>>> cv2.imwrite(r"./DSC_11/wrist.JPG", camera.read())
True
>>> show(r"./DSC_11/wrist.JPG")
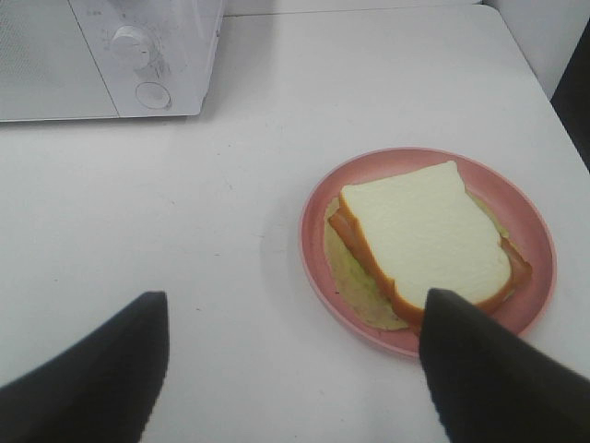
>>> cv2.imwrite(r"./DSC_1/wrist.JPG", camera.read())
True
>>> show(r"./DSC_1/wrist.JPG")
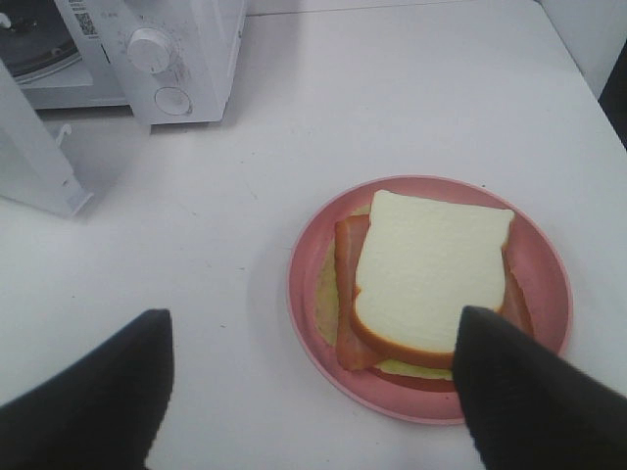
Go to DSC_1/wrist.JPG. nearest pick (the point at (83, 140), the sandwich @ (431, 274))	sandwich @ (431, 274)
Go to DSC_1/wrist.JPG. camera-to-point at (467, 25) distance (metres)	0.65
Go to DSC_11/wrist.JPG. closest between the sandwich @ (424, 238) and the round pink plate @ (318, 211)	sandwich
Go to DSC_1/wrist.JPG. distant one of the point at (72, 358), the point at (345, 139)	point at (345, 139)
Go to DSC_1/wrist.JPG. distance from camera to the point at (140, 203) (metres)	0.48
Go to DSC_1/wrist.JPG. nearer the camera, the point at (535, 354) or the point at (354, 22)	point at (535, 354)
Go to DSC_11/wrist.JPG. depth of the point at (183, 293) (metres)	0.40
